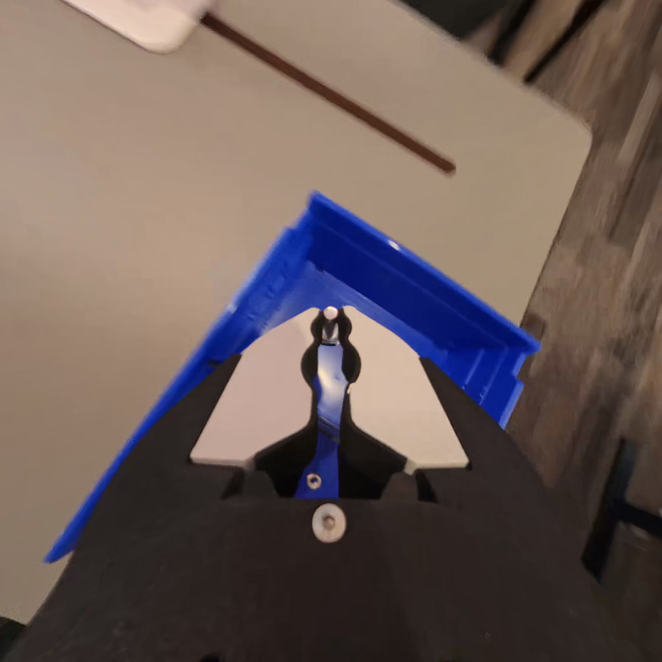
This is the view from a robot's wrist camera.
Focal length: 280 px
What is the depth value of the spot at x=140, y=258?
27.5 cm.

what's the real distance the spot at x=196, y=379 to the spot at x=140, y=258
16.3 cm.

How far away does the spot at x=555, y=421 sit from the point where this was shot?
113.8 cm.

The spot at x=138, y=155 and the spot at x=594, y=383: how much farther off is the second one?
89.5 cm.

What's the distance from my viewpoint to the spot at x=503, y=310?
32.9 cm.

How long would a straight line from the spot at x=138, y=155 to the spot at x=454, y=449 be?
37.9 cm.

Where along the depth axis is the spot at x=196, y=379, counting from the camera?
19.4 cm.

